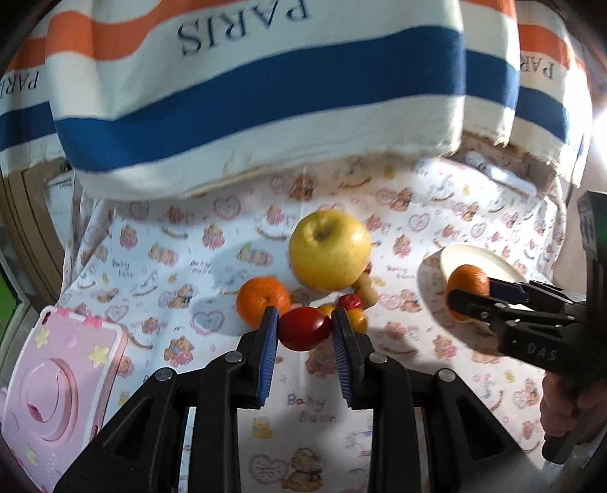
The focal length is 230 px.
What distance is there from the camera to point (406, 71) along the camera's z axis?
0.413ft

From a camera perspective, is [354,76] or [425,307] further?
[425,307]

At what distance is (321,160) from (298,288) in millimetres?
141

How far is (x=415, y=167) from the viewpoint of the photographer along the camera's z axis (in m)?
0.253

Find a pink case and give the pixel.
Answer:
[56,383]

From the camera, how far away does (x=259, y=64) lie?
0.149m

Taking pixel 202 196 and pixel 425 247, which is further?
pixel 425 247

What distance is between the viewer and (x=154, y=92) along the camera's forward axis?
0.471 feet

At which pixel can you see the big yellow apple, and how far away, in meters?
(329,249), 0.211 meters

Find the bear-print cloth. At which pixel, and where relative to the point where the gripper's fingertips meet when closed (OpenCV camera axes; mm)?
(436, 212), offset (194, -93, 163)

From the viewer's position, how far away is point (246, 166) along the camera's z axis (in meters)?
0.189

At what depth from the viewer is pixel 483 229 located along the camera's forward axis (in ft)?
1.025

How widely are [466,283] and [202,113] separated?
0.266 metres

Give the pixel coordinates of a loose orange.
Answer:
(262, 300)

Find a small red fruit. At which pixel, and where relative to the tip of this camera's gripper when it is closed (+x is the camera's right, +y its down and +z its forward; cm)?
(304,328), offset (0.1, -0.1, -3.0)

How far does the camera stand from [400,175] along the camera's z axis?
0.258 meters

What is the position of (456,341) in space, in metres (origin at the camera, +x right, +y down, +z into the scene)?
(0.169, 0.097, 0.201)

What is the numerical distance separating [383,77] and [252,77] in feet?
0.361

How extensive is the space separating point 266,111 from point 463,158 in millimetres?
357

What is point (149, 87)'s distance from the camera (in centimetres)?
13.8

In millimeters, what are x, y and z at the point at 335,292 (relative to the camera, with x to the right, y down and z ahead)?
(38, 44, 259)

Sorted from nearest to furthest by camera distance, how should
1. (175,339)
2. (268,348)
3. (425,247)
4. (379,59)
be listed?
1. (268,348)
2. (379,59)
3. (175,339)
4. (425,247)
